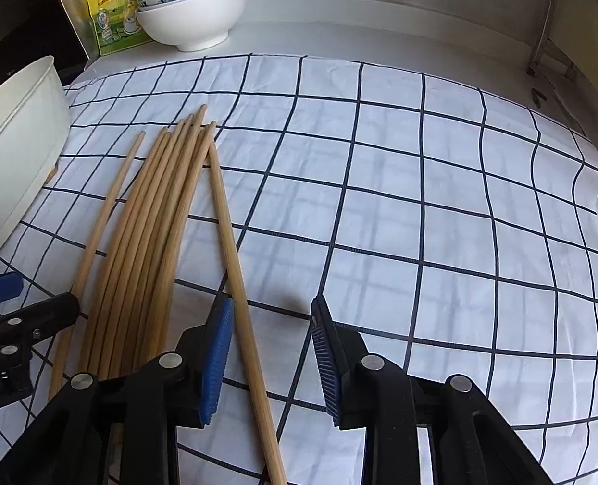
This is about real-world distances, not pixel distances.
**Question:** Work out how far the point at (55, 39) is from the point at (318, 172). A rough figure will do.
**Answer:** 512mm.

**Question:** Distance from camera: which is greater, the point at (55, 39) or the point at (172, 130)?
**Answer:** The point at (55, 39).

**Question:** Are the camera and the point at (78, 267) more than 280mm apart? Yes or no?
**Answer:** No.

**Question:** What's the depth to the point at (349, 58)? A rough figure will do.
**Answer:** 253mm.

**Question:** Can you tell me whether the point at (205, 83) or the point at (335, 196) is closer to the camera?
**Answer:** The point at (335, 196).

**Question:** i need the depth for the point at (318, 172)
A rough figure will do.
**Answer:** 174mm.

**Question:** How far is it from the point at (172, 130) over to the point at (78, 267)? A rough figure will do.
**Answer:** 124mm.

